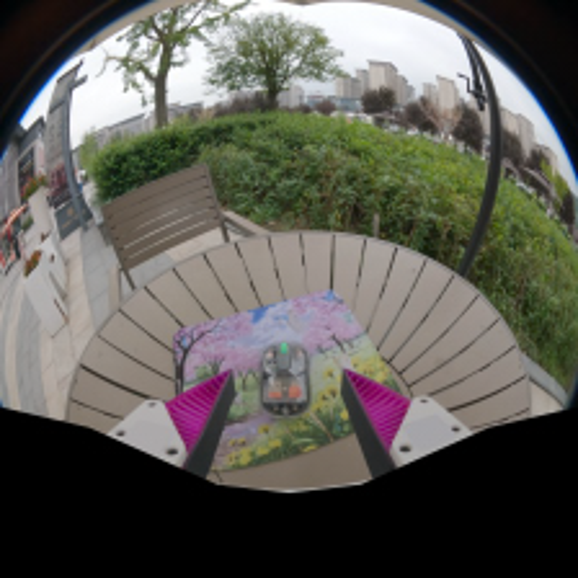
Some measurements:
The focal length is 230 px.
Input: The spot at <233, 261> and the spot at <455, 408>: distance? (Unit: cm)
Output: Just about 47.3 centimetres.
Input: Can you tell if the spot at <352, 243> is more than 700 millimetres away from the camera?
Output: no
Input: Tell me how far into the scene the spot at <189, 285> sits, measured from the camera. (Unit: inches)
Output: Depth: 15.9 inches.
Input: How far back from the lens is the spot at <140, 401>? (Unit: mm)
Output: 230 millimetres or so.
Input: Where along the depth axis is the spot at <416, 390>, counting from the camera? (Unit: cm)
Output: Looks like 23.9 centimetres.
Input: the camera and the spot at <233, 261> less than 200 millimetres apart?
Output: no
